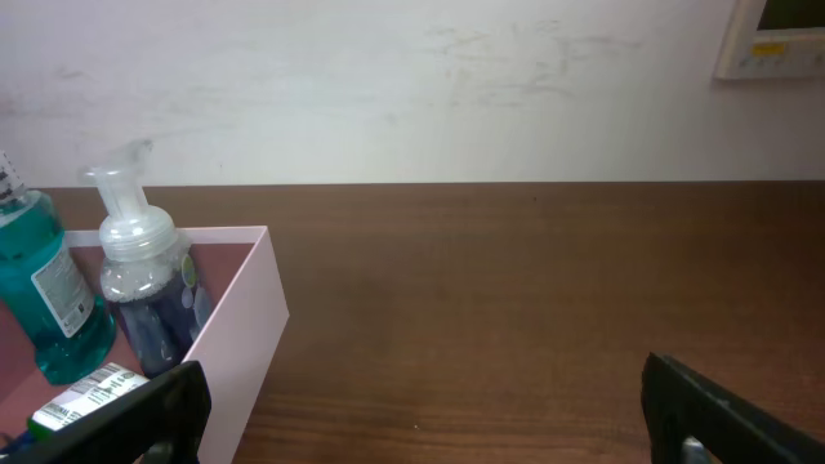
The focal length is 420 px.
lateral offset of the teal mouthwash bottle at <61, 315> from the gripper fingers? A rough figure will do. It's 25 cm left.
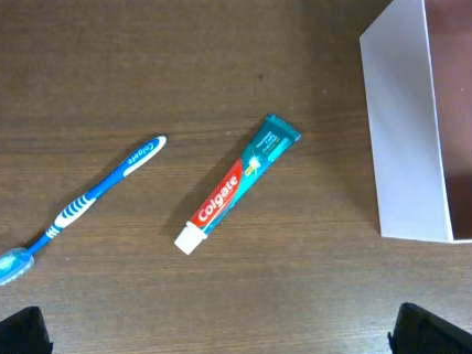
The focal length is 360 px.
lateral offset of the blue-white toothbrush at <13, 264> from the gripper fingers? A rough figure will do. It's 17 cm left.
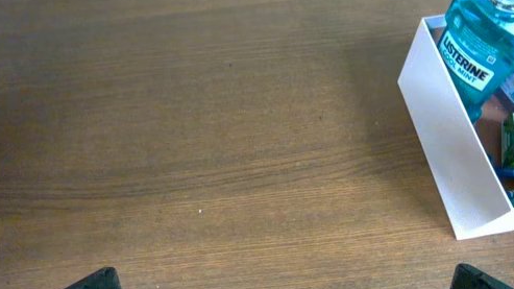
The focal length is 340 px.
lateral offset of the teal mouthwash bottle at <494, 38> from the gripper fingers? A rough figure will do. It's 16 cm right.
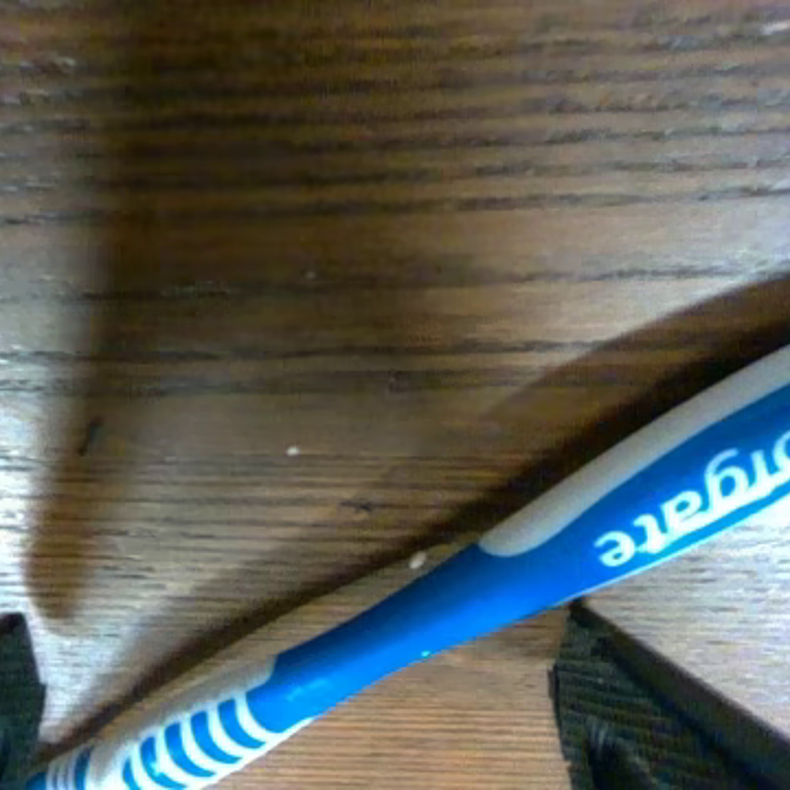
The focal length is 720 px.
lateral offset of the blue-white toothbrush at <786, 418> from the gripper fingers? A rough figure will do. It's 5 cm right.
